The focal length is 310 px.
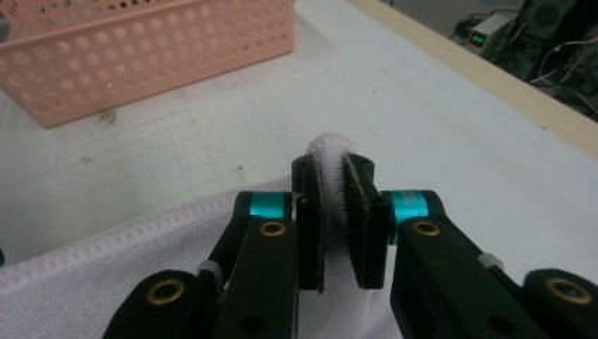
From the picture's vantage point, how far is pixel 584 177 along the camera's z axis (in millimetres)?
230

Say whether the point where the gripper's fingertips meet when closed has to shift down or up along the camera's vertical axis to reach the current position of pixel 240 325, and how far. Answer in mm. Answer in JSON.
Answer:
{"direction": "down", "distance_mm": 17}

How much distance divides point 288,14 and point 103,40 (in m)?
0.177

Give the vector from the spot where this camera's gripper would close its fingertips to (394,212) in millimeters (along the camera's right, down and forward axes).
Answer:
(16, 5, -32)

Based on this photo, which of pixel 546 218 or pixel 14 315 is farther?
pixel 546 218

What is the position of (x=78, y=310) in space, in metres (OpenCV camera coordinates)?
(-0.067, 0.043, 0.093)

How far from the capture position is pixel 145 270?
0.098 m

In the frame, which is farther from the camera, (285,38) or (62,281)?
(285,38)

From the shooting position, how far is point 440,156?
9.84 inches

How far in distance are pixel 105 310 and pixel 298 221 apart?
70mm

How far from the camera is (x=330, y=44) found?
1.210 ft

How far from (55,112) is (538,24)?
1.542 metres

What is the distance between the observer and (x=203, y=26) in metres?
0.294

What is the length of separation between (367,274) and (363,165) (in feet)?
0.109

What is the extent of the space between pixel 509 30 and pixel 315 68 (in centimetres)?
137.5

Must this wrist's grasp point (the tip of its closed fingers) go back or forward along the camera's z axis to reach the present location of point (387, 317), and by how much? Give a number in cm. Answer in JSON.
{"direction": "forward", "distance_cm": 6.2}

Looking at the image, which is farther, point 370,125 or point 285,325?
point 370,125

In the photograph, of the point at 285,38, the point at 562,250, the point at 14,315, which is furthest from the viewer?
the point at 285,38

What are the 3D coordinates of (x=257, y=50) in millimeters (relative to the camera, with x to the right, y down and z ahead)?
(-45, -130, 336)

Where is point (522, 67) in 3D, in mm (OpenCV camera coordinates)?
(933, -424, 1267)

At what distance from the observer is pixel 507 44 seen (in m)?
1.292

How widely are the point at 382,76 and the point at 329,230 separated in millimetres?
264

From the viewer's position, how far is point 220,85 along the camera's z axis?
0.324m

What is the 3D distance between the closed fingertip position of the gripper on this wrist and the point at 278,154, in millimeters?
150

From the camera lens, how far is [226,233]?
0.250 ft

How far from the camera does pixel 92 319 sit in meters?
0.095

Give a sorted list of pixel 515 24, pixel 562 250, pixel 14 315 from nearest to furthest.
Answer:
pixel 14 315 → pixel 562 250 → pixel 515 24
